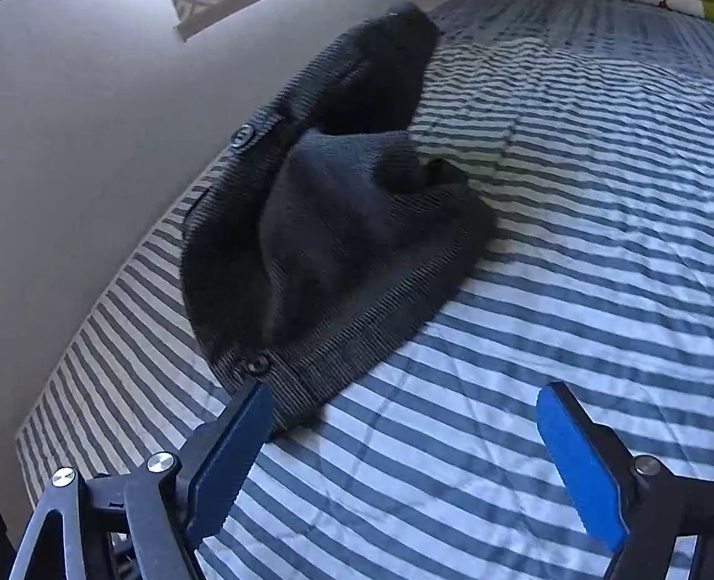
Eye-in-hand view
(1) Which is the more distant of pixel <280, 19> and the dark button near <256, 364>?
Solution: pixel <280, 19>
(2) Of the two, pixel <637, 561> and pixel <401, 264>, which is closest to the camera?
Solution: pixel <637, 561>
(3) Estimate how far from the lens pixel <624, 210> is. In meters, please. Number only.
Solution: 0.262
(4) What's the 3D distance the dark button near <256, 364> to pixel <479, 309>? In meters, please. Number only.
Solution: 0.158
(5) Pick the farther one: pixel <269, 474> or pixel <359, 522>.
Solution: pixel <269, 474>
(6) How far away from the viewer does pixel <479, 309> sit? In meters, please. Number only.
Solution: 0.257
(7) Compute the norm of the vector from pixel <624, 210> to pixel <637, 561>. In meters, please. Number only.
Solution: 0.308
